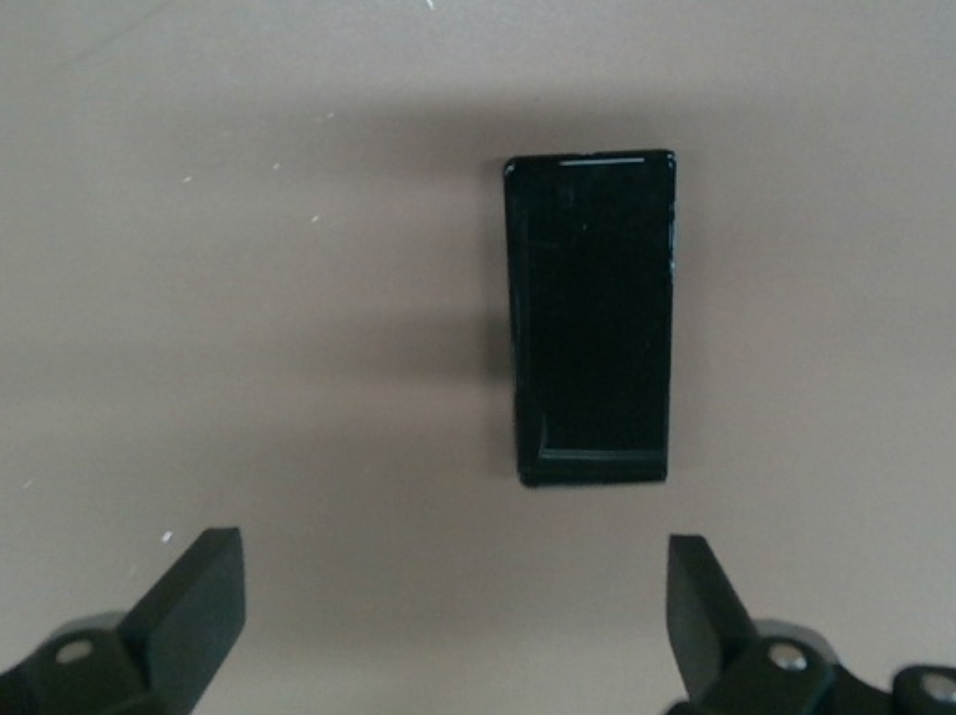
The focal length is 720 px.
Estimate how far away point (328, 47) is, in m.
0.285
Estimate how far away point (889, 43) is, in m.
0.293
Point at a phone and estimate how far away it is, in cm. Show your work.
Location: (589, 218)
Opposite edges: (512, 322), (672, 314)
Apparent size = √((672 − 512)² + (322 − 314)²) = 160 px
Real size ≈ 7.1 cm
Distance from the camera = focal length × real size / apparent size = 720 × 7.1 / 160 = 31.9 cm
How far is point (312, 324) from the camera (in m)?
0.325
